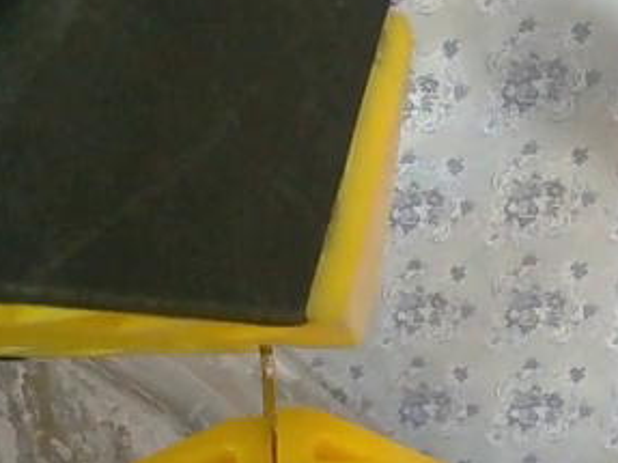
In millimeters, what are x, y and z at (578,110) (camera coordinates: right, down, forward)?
(172, -78, 543)

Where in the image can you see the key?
[268, 393]

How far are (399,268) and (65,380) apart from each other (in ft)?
0.80

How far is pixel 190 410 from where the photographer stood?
58.7 cm

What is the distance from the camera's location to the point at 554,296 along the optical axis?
59.1 centimetres

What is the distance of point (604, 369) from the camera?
60.0cm

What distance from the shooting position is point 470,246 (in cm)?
59.7

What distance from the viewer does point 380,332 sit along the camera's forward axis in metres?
0.64

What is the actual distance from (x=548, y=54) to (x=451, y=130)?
0.263 feet

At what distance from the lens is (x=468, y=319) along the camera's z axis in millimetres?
617

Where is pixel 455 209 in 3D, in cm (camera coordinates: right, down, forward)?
(10.0, -1.6, 59.1)

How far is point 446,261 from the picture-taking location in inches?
23.86

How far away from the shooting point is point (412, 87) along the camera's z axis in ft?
1.87

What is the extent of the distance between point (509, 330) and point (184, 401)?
0.23m
